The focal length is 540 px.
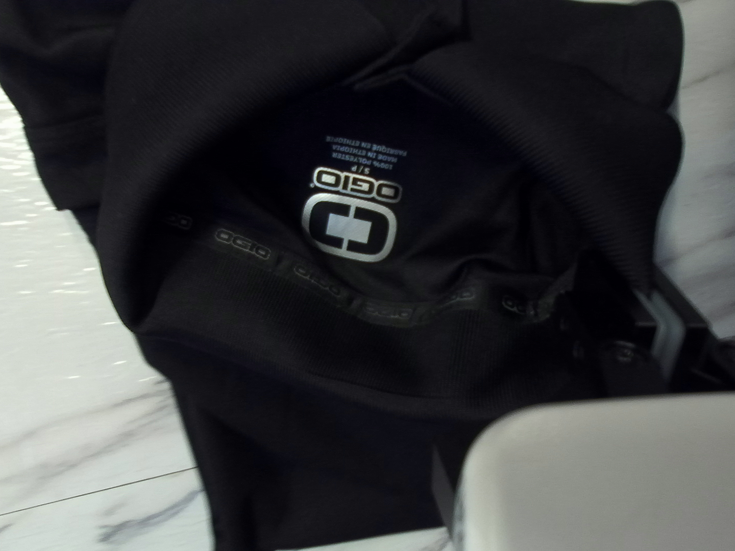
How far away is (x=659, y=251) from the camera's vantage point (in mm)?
278

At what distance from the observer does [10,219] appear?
0.818 feet

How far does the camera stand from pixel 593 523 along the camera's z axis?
0.207 feet

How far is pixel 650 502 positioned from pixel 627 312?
6.5 centimetres

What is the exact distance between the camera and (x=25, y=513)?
0.29 meters

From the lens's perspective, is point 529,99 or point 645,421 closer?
point 645,421

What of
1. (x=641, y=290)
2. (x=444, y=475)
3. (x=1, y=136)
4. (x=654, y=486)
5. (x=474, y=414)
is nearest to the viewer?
(x=654, y=486)

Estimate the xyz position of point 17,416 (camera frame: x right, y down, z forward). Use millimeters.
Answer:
(-175, 71, 278)

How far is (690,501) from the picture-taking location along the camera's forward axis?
6.3 centimetres

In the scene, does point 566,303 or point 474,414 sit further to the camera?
point 474,414

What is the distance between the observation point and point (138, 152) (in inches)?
6.35

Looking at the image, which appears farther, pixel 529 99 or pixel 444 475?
pixel 529 99

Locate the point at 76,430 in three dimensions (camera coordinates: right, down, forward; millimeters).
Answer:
(-149, 80, 283)

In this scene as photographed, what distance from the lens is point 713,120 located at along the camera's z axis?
10.22 inches

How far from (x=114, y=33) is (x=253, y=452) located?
0.19 metres

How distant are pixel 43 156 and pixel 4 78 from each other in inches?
1.12

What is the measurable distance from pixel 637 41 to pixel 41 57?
229 mm

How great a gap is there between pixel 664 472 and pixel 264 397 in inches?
7.13

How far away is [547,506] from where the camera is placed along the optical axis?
66mm

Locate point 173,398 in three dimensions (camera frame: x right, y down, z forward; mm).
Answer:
(-99, 63, 281)

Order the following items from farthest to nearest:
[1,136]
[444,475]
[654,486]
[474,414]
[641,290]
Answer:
[1,136] > [474,414] > [641,290] > [444,475] > [654,486]

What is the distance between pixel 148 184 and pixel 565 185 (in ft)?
0.38

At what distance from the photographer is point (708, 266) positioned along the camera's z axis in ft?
0.93
